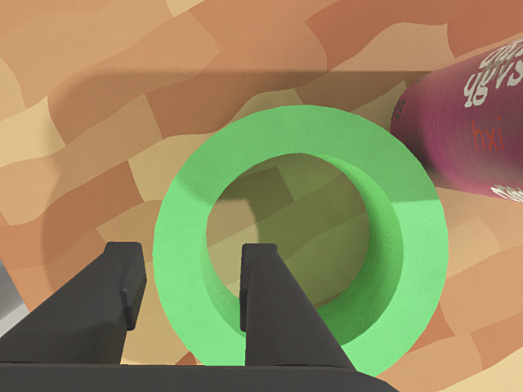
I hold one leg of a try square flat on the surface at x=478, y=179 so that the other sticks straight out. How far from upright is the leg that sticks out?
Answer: 90°
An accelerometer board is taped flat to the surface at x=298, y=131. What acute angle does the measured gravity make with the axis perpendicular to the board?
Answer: 0°
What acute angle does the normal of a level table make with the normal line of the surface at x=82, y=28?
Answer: 0°
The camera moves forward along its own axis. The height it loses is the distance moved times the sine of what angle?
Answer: 84°
